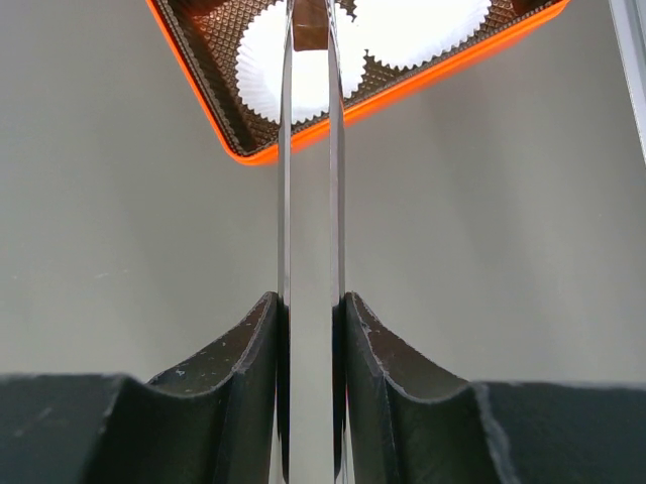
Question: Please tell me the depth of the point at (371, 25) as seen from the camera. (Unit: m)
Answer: About 0.223m

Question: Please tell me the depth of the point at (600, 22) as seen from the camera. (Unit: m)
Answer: About 0.247m

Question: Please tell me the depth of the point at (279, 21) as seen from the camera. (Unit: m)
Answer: About 0.224m

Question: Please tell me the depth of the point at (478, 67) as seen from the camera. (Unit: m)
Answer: About 0.254m

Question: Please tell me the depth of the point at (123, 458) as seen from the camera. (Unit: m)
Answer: About 0.033m

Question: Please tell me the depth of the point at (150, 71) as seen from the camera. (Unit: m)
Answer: About 0.262m

